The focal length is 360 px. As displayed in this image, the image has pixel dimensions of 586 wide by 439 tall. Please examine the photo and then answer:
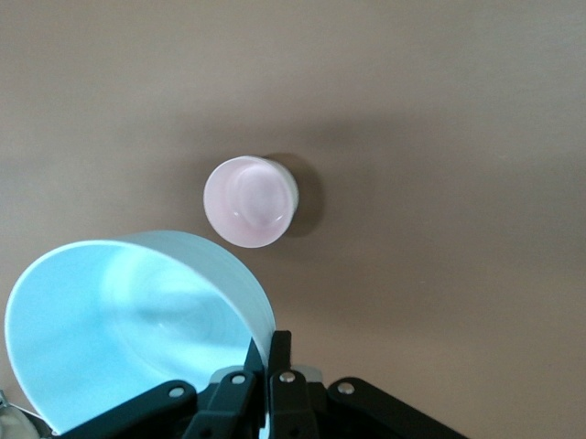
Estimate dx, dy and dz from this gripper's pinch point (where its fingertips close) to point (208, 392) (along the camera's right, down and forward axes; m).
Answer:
(-0.018, -0.002, -0.046)

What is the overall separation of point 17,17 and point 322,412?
78.8cm

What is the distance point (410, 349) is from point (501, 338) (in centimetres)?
11.7

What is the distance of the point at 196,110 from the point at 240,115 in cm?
7.4

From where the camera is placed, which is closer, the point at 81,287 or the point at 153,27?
the point at 81,287

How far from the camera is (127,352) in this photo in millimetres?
187

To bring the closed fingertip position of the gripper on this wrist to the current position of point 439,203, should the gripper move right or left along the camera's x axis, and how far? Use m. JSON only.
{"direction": "right", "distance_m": 0.182}

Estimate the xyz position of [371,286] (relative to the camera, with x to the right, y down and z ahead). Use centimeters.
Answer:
(10.6, 9.2, 49.4)

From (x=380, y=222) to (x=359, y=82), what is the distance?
174 mm

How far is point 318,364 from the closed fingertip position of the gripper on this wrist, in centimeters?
45.0

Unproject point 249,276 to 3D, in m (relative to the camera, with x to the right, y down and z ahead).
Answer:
(-0.020, 0.025, 0.157)

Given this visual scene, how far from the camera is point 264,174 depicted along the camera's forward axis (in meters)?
0.47

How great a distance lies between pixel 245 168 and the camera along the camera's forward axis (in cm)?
47.6

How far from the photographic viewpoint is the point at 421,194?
0.42m

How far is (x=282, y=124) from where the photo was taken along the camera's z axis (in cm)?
46.8

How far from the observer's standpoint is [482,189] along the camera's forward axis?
1.294ft

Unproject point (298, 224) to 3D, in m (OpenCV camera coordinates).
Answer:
(0.005, 0.005, 0.506)

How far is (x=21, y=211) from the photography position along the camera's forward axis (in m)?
0.78

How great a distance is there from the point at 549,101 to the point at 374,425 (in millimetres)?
380

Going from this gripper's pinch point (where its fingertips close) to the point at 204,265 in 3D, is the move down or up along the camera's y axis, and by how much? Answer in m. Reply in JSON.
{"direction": "up", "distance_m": 0.043}

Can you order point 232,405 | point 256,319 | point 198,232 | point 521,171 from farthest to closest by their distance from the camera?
point 198,232 > point 521,171 > point 256,319 > point 232,405

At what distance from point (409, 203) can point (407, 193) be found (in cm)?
1.3

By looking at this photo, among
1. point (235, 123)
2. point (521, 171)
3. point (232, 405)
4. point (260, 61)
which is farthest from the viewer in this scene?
point (235, 123)

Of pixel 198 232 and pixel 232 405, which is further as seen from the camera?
pixel 198 232

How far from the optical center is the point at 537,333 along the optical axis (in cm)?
42.0

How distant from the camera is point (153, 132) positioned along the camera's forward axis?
0.56 metres

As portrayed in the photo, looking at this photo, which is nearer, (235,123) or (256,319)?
(256,319)
